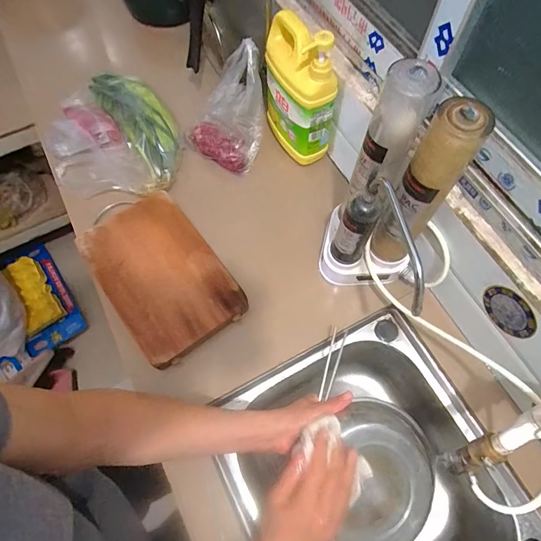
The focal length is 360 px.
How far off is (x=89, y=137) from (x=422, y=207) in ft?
2.04

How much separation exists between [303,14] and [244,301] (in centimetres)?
49.6

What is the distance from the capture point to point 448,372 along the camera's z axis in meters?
0.56

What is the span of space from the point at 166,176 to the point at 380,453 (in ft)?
1.91

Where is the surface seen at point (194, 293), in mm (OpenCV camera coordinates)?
(-122, 38, 587)

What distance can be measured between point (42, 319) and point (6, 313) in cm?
12.6

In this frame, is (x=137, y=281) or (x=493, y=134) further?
(x=137, y=281)

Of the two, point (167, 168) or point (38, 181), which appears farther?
point (38, 181)

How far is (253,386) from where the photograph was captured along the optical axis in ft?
1.86

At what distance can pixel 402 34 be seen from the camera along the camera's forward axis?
1.586ft

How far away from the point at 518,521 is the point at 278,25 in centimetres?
81.7

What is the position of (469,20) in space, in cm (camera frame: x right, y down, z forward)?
(21.2, -26.5, 38.3)

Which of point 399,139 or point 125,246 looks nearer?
point 399,139

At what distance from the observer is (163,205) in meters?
0.64

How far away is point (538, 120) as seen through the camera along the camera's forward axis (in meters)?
0.39

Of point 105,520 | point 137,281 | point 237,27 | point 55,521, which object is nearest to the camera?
point 55,521

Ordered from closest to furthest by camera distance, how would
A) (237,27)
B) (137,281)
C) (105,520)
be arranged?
(105,520)
(137,281)
(237,27)

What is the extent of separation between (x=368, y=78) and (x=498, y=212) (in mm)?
278

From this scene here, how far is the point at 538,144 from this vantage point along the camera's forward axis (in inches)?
15.75

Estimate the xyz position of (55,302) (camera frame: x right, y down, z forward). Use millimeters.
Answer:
(-811, 123, 1385)

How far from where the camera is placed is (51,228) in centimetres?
131.9

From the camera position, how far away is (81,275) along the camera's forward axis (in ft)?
5.20

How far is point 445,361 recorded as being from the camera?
0.57 metres
